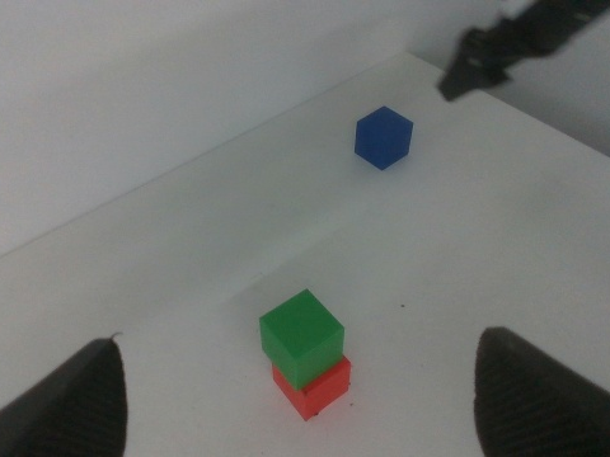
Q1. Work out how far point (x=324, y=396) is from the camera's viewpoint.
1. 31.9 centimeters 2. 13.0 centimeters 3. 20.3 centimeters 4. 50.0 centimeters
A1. 4

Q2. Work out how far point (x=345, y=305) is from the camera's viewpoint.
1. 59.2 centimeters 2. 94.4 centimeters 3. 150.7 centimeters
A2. 1

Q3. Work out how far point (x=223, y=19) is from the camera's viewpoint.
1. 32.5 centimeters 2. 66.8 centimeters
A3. 2

